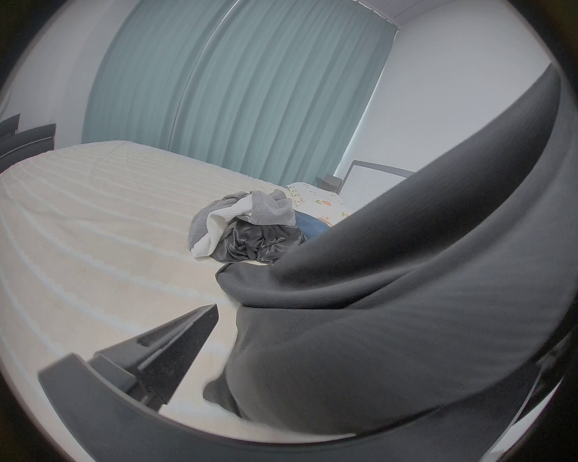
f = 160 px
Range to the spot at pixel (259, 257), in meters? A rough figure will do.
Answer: 0.35 m.
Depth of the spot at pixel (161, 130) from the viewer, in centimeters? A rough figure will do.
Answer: 111 cm.
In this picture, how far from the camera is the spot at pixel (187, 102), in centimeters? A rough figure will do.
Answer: 105 cm.
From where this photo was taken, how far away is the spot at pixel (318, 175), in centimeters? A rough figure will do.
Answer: 162 cm.
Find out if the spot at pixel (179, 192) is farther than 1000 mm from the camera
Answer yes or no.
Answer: No.
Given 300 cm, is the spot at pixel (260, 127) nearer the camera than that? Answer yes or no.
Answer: Yes.
